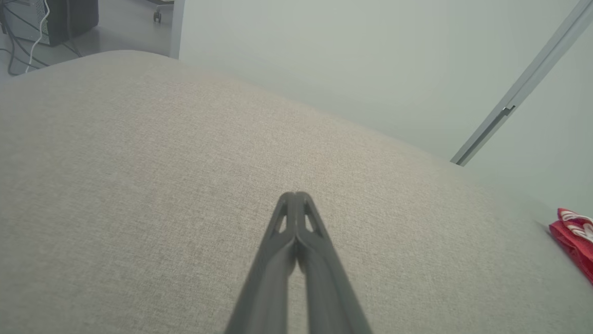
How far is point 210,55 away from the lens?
71.2 cm

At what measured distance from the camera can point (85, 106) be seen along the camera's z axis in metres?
0.26

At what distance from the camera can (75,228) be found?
0.17 m

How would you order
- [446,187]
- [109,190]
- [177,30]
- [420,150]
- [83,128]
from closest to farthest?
1. [109,190]
2. [83,128]
3. [446,187]
4. [420,150]
5. [177,30]

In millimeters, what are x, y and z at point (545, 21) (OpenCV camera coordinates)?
(638, -372, 600)

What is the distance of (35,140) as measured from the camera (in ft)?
0.68

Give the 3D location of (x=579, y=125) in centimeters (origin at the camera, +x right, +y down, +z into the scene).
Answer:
(87.9, -12.9, 73.5)

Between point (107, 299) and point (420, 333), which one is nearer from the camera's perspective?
point (107, 299)

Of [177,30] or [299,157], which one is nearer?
[299,157]

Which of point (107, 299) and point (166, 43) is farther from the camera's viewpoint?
point (166, 43)

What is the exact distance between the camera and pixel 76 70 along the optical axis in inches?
12.40

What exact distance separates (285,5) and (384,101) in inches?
14.91

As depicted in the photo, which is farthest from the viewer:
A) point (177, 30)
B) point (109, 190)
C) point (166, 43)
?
point (166, 43)

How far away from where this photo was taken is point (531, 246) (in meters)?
0.35

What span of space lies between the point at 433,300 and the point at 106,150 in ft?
1.05

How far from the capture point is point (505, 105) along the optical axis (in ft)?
2.39

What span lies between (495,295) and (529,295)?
0.06m

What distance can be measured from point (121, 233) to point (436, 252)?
288 millimetres

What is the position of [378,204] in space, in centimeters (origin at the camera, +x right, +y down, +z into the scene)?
(9.4, 4.3, 29.2)

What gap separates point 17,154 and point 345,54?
0.67m

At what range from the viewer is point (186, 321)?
15.6 centimetres

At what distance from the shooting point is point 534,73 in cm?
66.9

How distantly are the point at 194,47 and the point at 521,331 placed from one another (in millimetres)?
851
